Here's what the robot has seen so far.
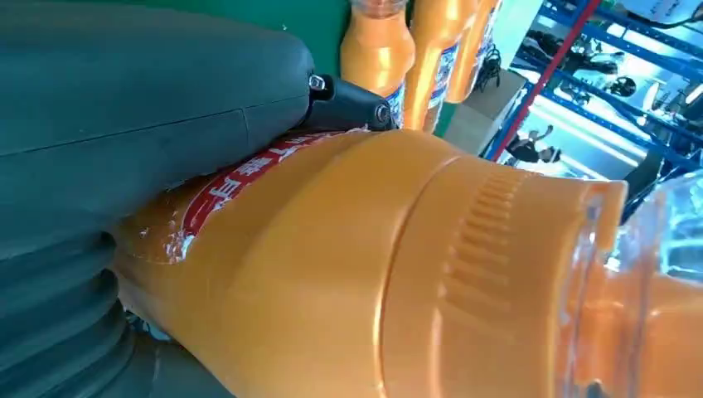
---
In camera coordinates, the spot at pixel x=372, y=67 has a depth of thirty-four centimetres.
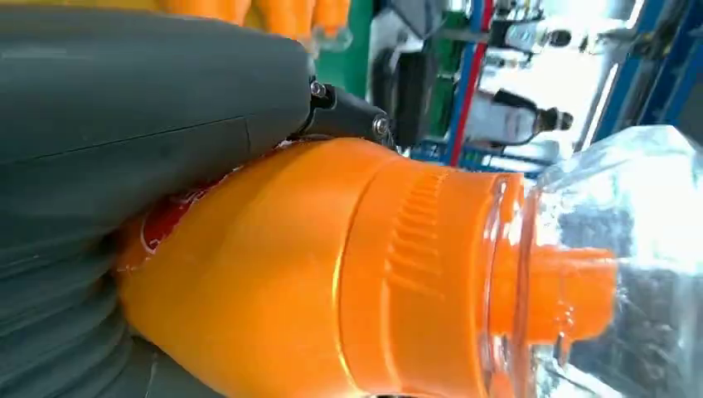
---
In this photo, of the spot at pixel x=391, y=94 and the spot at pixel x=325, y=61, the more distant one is the spot at pixel x=391, y=94.
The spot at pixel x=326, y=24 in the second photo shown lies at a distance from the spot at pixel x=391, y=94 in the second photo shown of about thirty-six centimetres.
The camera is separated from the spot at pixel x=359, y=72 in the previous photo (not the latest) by thirty-four centimetres.
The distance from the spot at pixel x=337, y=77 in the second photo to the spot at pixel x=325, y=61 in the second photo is six centimetres.
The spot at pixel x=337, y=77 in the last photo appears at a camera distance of sixty-three centimetres.
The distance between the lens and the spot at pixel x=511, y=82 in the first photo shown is ninety-two centimetres.
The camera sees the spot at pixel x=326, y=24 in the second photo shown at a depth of forty-six centimetres.
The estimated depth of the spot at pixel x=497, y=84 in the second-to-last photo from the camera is ninety-one centimetres.
